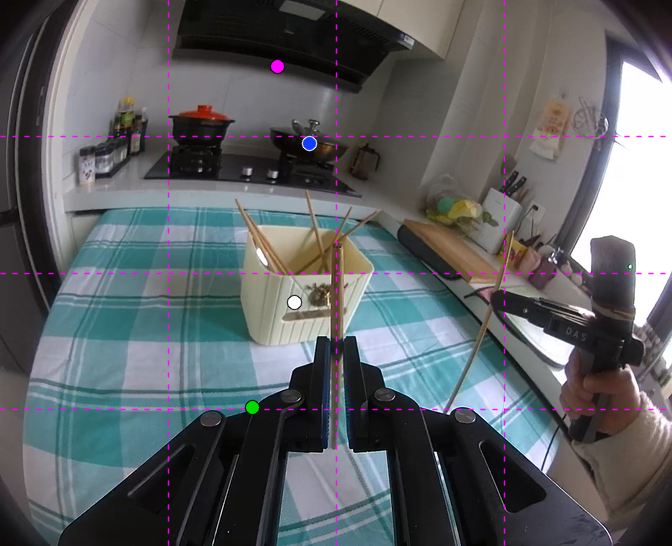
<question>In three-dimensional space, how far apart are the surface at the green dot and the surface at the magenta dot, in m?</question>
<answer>approx. 1.188 m</answer>
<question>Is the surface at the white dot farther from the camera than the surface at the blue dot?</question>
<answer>no</answer>
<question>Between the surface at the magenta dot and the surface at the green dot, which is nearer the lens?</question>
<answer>the surface at the green dot</answer>
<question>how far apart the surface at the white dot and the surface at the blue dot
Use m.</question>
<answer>approx. 0.695 m</answer>
